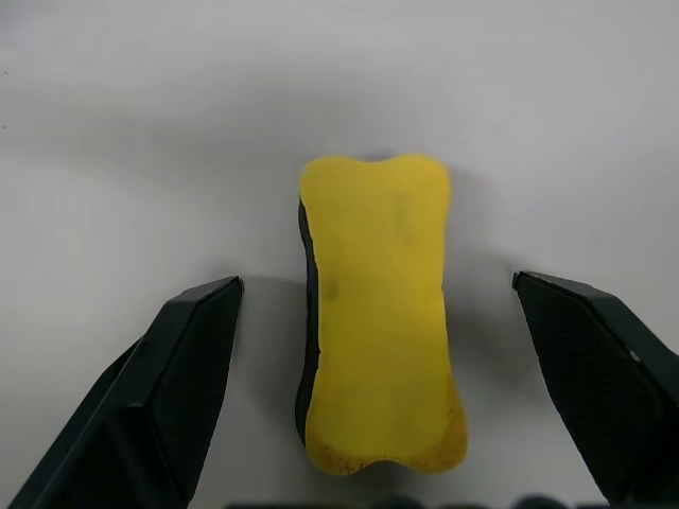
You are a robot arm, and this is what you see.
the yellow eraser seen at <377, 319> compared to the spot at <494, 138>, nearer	yellow eraser seen at <377, 319>
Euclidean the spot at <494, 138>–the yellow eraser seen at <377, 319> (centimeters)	7
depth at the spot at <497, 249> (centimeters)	11
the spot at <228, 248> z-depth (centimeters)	11
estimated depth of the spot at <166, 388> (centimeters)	6
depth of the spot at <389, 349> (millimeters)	89
